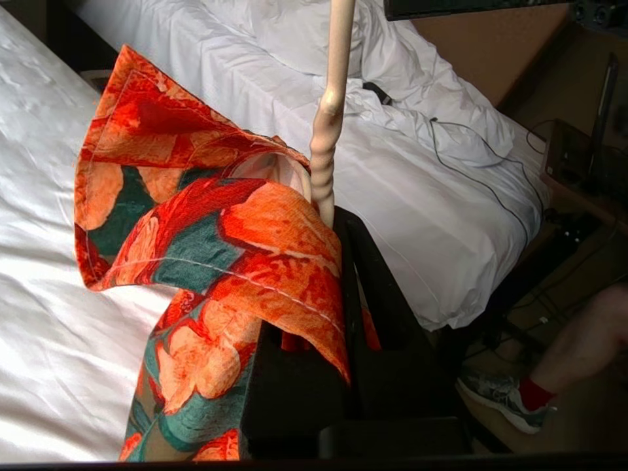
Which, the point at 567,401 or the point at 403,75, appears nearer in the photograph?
the point at 403,75

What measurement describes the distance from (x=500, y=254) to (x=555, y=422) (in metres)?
0.731

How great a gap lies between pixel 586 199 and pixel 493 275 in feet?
1.207

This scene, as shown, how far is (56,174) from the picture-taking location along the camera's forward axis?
0.560 m

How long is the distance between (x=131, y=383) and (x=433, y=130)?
41.55 inches

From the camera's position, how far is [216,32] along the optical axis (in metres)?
1.244

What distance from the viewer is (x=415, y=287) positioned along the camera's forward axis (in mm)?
1096

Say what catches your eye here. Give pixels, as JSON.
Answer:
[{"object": "hanger", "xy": [330, 125]}]

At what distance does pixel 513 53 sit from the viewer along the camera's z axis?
1380 millimetres

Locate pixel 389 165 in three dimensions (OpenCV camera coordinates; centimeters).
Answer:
(18.8, -17.5, 109.1)

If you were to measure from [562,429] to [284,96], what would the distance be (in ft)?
4.460

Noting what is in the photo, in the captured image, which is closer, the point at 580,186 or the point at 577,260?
the point at 580,186

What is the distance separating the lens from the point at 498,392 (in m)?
1.362

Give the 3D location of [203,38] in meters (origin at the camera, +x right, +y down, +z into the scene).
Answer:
(-0.321, -0.572, 1.216)

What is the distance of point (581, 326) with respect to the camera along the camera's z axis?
119.8 centimetres

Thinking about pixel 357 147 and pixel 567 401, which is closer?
pixel 357 147

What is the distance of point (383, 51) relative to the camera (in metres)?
1.264

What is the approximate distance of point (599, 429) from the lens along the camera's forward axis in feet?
4.905
